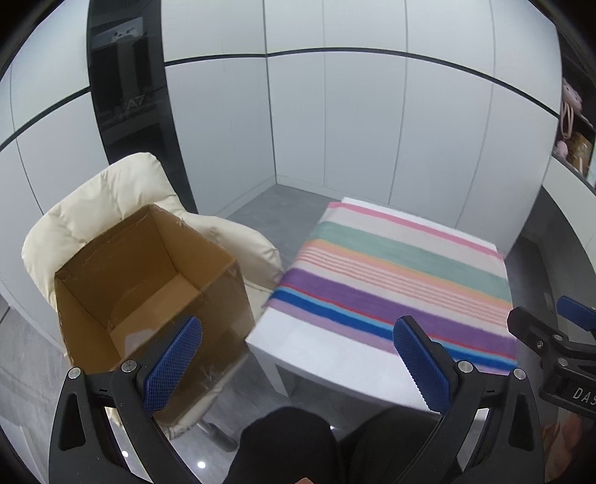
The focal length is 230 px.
The picture puts point x=210, y=342 at a depth of 11.8 in.
The scene depth at point x=352, y=203 is 27.5 in.
In this image, the depth of point x=488, y=193 is roughly 37.6 in.
